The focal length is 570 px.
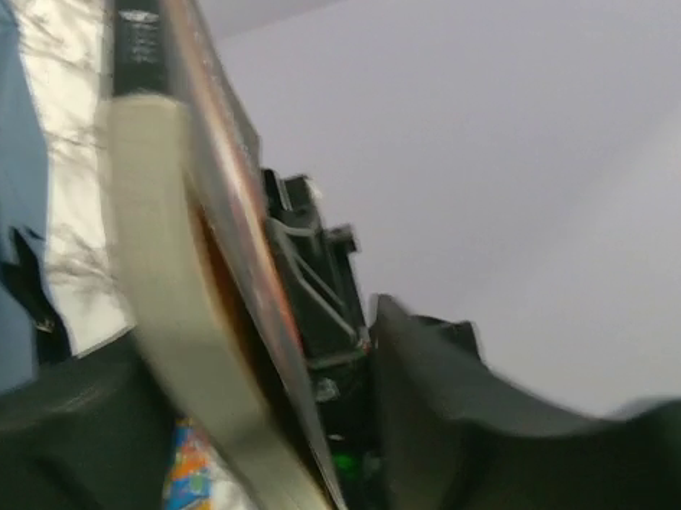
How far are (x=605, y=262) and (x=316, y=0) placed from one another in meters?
0.572

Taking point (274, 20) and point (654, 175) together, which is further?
point (274, 20)

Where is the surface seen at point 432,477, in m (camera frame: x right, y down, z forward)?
(0.013, 0.033, 0.086)

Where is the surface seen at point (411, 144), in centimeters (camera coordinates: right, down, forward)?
(10.5, -16.3, 83.8)

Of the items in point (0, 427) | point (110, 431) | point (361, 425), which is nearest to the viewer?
point (0, 427)

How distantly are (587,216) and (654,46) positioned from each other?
24.3cm

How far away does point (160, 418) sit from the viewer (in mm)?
116

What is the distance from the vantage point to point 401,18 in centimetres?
85.6

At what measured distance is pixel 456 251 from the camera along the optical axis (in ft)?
2.647

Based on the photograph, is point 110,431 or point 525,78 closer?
point 110,431

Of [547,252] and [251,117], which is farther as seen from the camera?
[251,117]

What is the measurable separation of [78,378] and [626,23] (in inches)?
34.38

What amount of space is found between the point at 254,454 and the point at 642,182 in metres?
0.774

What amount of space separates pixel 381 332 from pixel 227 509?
26.65 inches

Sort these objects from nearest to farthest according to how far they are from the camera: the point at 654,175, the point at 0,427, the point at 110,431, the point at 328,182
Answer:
1. the point at 0,427
2. the point at 110,431
3. the point at 654,175
4. the point at 328,182

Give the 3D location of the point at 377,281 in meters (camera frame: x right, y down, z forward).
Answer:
(0.052, 0.038, 0.829)

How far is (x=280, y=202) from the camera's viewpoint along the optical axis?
349 mm

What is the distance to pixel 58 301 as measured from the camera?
19.77 inches

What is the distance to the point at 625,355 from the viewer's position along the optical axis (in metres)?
0.748

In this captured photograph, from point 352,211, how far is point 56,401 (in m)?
0.776

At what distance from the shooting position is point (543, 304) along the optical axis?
0.776 metres

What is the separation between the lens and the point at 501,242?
79.4 centimetres

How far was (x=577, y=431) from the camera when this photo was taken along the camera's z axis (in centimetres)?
4.3
